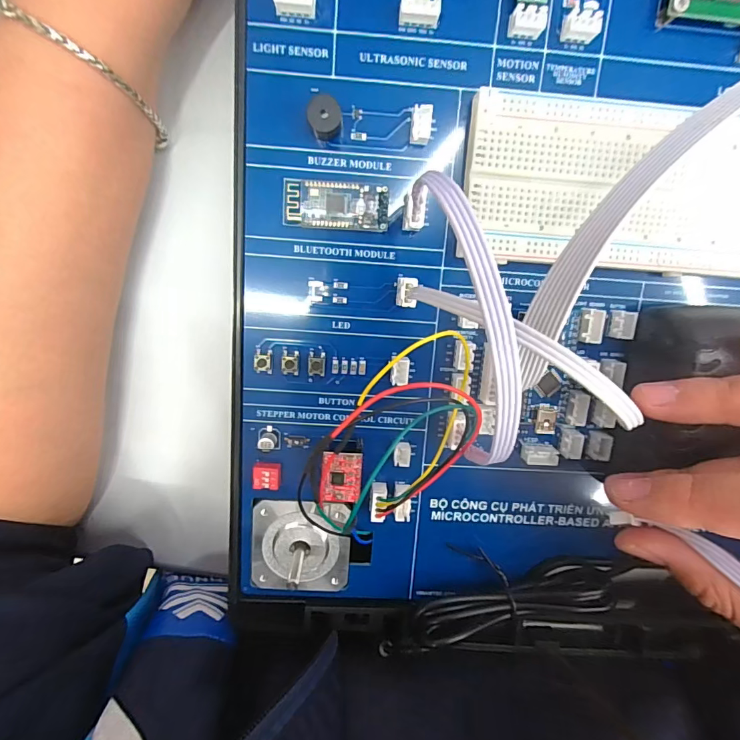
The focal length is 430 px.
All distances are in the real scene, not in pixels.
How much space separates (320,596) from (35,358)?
0.485 ft

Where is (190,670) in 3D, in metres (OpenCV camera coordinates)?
(-0.066, 0.111, 0.160)

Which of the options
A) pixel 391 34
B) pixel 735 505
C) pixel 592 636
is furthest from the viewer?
pixel 592 636

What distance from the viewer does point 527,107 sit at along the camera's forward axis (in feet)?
0.479

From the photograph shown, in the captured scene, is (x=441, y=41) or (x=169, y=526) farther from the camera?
(x=169, y=526)

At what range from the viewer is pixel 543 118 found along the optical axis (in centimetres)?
14.7

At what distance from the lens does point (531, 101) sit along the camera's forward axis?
14.6 cm

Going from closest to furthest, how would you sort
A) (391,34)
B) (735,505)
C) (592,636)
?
(735,505)
(391,34)
(592,636)

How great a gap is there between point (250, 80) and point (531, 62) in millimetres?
97

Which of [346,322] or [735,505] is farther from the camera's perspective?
[346,322]

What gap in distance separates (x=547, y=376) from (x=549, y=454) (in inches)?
1.44

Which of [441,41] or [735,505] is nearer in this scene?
[735,505]

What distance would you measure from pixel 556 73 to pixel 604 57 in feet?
0.056

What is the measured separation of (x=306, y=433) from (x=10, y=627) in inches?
4.37

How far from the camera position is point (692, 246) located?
15.7cm

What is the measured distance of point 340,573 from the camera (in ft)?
0.622

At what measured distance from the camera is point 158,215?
19.3 cm

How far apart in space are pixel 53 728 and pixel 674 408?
217 mm

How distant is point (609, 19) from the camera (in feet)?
0.487

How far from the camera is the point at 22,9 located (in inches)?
4.93

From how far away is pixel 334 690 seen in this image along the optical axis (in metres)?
0.174

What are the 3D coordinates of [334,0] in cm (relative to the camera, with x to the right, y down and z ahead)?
(-1.2, -12.3, 14.5)

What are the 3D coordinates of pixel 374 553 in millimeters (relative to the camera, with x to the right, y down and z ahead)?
(2, 81, 190)
